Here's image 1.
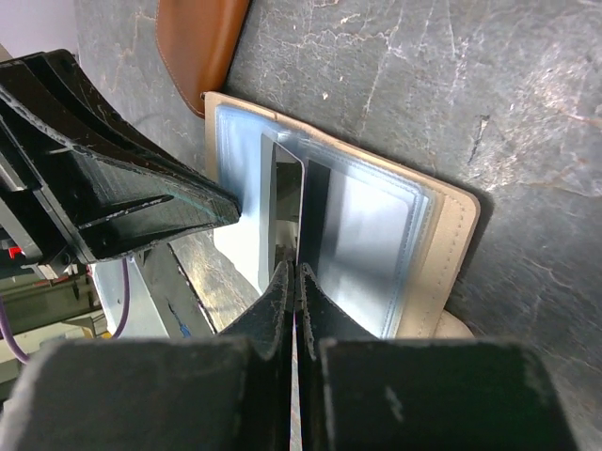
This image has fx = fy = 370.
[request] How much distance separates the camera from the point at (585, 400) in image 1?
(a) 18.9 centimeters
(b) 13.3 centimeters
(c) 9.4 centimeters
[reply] (c)
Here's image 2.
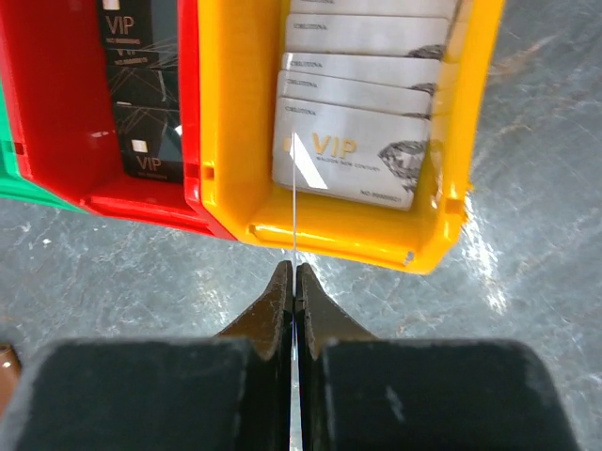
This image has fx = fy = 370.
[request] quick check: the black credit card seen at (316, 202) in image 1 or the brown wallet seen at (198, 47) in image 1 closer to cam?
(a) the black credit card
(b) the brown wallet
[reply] (a)
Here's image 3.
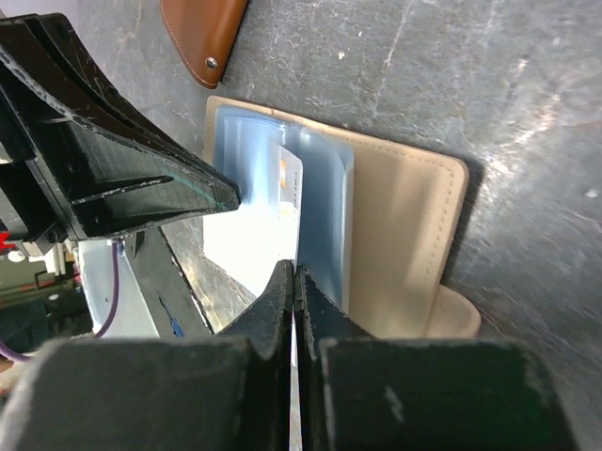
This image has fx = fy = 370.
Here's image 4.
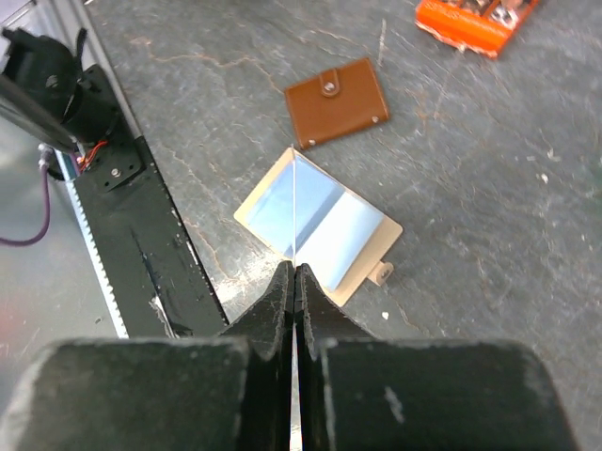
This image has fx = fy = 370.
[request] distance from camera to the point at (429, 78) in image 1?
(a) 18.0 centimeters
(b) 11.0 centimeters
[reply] (b)
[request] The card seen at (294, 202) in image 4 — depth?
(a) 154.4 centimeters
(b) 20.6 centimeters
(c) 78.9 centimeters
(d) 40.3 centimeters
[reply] (d)
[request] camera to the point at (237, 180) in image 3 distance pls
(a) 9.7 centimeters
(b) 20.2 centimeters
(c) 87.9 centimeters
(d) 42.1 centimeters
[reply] (b)
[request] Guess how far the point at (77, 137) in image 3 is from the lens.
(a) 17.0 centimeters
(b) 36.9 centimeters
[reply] (a)
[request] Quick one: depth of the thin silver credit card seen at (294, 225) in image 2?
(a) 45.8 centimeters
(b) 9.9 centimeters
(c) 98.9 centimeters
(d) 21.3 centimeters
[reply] (d)
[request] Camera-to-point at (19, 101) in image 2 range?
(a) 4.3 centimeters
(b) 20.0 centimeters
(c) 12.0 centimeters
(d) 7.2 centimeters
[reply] (b)
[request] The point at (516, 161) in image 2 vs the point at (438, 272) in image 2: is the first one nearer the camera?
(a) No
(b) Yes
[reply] (b)
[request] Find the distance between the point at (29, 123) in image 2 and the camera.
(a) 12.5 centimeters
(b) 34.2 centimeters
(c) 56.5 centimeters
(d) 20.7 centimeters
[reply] (d)
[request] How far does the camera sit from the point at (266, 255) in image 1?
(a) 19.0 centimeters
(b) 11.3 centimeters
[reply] (a)
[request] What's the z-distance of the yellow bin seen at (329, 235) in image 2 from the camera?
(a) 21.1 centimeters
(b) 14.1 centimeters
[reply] (a)
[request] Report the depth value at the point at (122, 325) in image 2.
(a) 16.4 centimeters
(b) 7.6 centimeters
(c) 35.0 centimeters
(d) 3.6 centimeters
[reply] (c)
